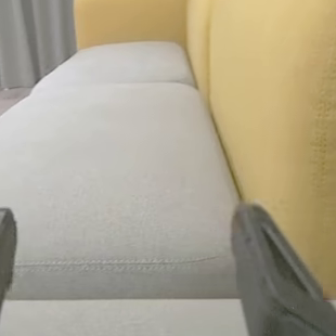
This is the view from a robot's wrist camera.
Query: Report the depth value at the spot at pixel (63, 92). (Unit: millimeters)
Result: I'd estimate 1514mm.
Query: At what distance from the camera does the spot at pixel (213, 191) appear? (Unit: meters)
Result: Estimated at 0.80m.
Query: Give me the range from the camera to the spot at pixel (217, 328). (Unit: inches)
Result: Around 17in.
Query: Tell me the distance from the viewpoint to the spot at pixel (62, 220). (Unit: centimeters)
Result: I'd estimate 68cm.
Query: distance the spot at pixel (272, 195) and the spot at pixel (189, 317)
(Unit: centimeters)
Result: Around 25cm, point to point.
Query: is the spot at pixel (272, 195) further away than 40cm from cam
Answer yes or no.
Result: yes
